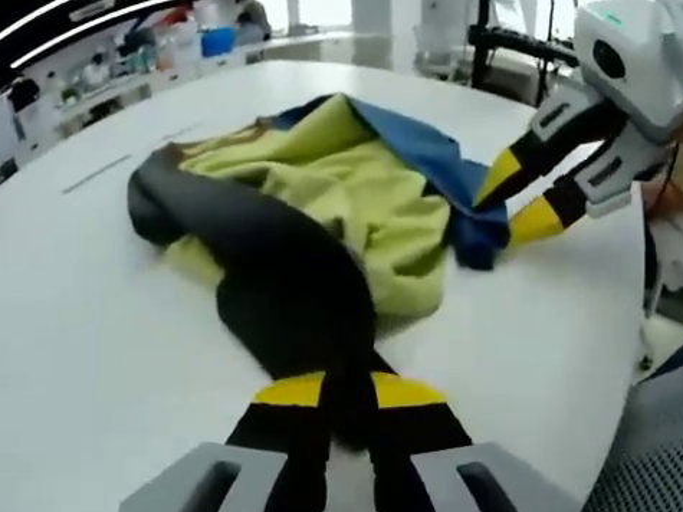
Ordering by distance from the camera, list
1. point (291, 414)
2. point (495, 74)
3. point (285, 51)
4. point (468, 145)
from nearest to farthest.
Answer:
point (291, 414)
point (468, 145)
point (495, 74)
point (285, 51)

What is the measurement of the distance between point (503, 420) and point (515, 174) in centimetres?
14.4

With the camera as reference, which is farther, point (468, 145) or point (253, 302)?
point (468, 145)

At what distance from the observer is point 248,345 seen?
134 millimetres

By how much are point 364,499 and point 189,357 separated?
0.103 metres

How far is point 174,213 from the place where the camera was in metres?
0.165

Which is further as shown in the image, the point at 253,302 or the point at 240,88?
the point at 240,88

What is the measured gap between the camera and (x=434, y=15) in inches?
127.05

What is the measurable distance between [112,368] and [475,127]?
1.421 feet

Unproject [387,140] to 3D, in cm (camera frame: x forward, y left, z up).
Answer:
(22.2, -3.5, 8.9)

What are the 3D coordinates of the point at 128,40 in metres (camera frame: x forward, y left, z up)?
(3.367, 3.819, 3.749)

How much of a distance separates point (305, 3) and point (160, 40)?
2702 millimetres

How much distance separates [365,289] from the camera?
125 millimetres

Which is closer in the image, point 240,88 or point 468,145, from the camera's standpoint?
point 468,145

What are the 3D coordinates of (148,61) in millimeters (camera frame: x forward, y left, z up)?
(3535, 3236, 3191)

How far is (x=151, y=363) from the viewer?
128 mm

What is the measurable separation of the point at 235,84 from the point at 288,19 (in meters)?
5.355

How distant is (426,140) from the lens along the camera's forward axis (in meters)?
0.228

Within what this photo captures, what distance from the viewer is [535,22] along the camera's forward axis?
93.98 inches

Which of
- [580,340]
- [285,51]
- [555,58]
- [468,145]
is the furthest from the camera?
[285,51]

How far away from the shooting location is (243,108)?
1.494 ft

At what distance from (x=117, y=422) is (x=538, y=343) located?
0.694ft

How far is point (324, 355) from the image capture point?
12.0 centimetres
